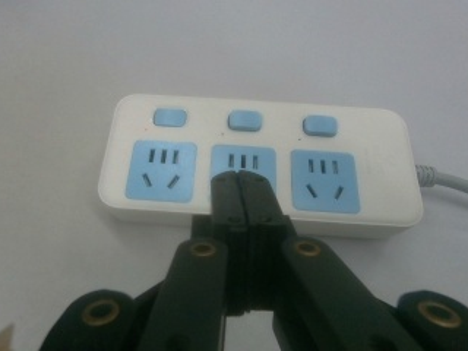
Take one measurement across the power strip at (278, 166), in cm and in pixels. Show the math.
Real span: about 16.4 cm
Opposite edges: (106, 154), (415, 176)
Span in pixels = sqrt((415 - 106)^2 + (176 - 154)^2) = 310 px
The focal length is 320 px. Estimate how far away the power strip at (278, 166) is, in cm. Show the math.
Distance from the camera = focal length * real span / span in pixels = 320 * 16.4 / 310 = 16.9 cm
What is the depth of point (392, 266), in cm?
17.6
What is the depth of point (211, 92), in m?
0.221
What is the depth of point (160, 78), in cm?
22.6
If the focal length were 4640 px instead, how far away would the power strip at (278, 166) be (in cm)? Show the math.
Distance from the camera = focal length * real span / span in pixels = 4640 * 16.4 / 310 = 245.5 cm
